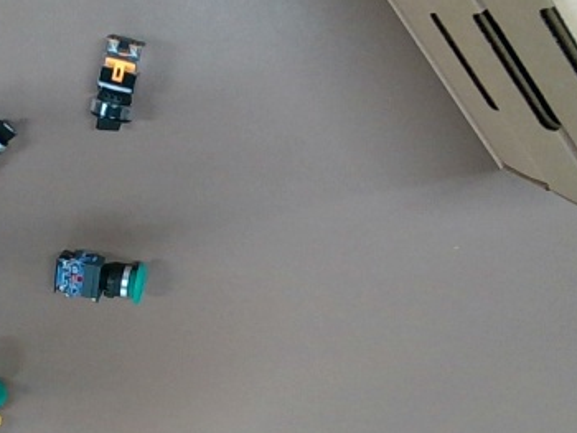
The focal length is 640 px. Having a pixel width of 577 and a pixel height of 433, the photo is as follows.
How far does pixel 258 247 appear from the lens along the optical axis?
591 millimetres

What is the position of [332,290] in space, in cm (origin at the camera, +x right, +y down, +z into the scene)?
(4.0, 7.0, 61.3)

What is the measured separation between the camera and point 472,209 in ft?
1.99

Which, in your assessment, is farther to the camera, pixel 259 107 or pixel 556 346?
pixel 556 346

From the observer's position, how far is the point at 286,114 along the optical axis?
0.56m

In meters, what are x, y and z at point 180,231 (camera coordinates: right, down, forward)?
(-0.099, 0.014, 0.577)

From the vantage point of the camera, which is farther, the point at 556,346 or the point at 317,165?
the point at 556,346

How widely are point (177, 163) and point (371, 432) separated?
342 mm

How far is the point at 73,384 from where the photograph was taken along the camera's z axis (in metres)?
0.61

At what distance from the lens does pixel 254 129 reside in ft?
1.83

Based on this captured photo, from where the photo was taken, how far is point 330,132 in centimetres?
56.9

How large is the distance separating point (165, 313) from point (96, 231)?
10.3cm

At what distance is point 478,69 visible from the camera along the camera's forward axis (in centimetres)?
46.5

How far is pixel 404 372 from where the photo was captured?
0.65m

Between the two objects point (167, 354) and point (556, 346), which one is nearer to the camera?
point (167, 354)

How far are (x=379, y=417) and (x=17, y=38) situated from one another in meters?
0.50

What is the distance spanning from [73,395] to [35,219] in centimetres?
18.5
